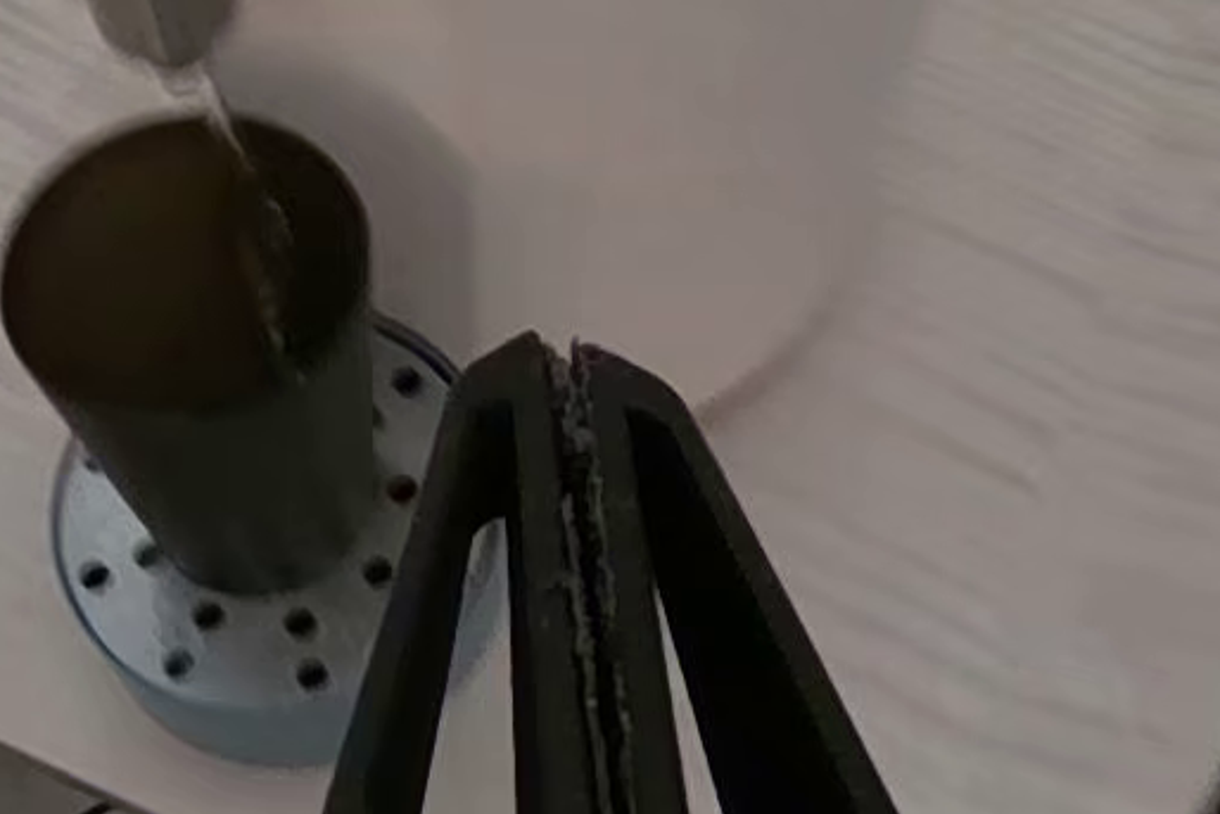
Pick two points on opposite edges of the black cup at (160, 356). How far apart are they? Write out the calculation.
Real span ≈ 6.9 cm
Opposite edges: (22, 361), (368, 350)
Span in the image = √((368 - 22)² + (361 - 350)²) = 346 px
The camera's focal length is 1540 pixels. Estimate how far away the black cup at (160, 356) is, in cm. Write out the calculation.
Distance = focal length × real span / span in the image = 1540 × 6.9 / 346 = 30.7 cm
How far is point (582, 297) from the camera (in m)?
0.382
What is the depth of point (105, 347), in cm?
31.7
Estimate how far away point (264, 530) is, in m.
0.359
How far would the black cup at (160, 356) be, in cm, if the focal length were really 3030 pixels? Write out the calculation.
Distance = focal length × real span / span in the image = 3030 × 6.9 / 346 = 60.4 cm
